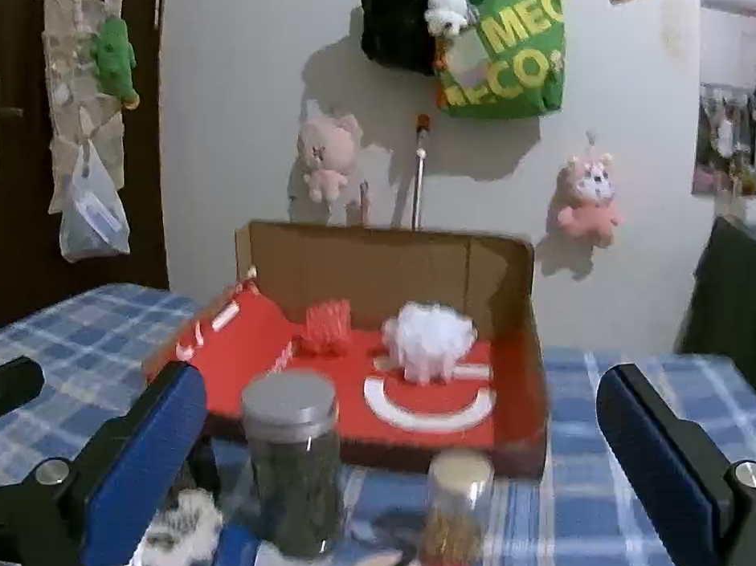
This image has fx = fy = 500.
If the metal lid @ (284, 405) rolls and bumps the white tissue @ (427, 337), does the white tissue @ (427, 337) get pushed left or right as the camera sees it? right
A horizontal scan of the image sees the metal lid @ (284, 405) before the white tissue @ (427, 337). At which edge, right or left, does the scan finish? right
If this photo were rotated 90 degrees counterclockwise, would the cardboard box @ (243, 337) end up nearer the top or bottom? bottom
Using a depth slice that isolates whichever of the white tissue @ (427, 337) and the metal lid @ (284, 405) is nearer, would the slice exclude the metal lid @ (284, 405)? no
